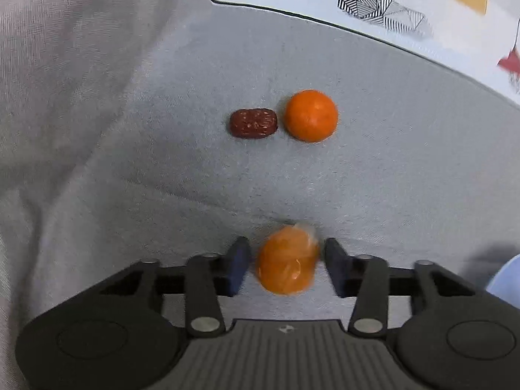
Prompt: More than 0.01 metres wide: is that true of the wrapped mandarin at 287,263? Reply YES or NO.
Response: YES.

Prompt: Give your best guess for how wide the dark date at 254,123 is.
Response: Looks like 2 centimetres.

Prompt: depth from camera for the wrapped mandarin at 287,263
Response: Roughly 13 centimetres.

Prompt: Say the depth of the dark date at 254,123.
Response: Depth: 18 centimetres.

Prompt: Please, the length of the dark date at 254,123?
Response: Looks like 3 centimetres.

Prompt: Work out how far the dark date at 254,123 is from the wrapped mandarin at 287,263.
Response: The distance is about 10 centimetres.

